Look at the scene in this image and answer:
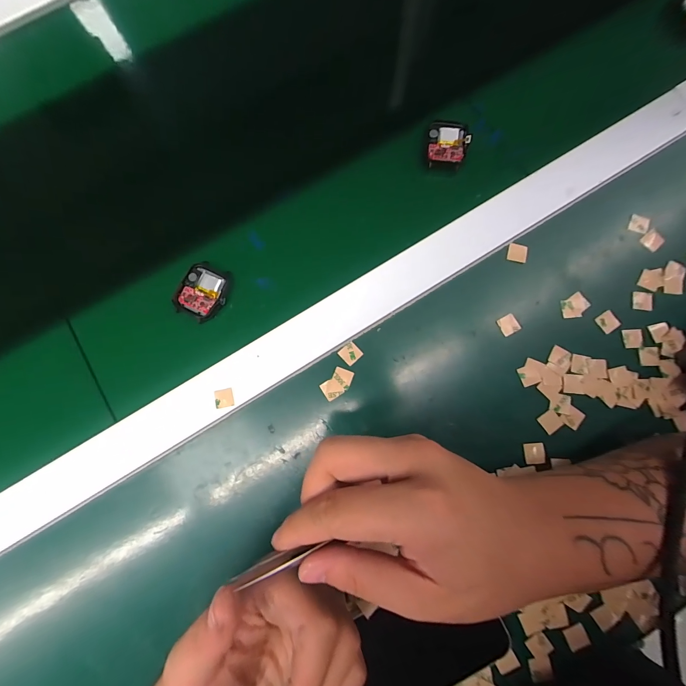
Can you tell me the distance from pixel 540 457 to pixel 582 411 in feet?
0.170

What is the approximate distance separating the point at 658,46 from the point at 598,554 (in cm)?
45.5

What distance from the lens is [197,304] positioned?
27.0cm

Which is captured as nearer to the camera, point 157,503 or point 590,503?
point 590,503

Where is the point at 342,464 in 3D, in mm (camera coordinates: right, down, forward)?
(0, 58, 156)

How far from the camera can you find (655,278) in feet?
0.970

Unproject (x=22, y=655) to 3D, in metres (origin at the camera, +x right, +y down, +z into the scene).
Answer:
(-0.236, 0.230, 0.239)

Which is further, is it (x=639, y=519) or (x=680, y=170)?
(x=680, y=170)

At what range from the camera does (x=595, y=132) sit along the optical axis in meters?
0.294

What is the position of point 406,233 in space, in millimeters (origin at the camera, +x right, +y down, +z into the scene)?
(56, -97, 287)

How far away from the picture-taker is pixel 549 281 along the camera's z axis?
0.284m

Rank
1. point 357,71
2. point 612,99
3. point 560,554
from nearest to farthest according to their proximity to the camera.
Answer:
point 560,554
point 612,99
point 357,71

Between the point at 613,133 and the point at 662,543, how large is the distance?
1.108 feet

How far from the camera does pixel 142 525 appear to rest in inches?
29.01

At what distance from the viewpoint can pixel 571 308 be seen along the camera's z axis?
276 mm

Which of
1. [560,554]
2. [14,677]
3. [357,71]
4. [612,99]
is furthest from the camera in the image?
[357,71]

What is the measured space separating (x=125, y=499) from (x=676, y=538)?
897 mm

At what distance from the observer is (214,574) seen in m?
0.245

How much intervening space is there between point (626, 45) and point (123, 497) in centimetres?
107.5

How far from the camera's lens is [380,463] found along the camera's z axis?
153 millimetres

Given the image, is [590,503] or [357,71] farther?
[357,71]

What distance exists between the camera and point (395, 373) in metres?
0.451
